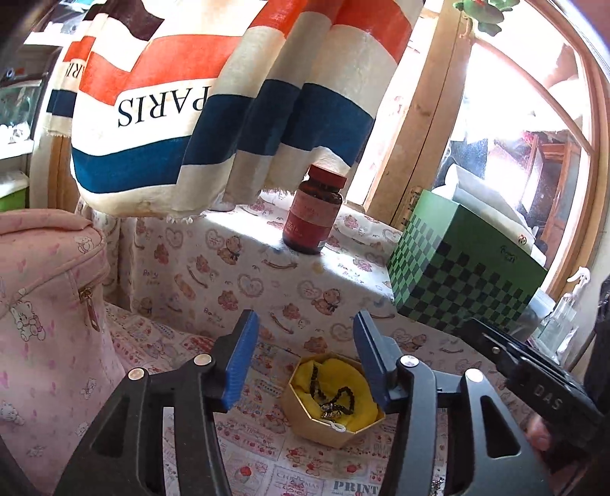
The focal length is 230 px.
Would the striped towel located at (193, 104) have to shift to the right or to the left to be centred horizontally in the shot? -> right
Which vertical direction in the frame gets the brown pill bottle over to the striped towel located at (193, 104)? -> up
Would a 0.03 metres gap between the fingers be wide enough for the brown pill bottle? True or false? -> false
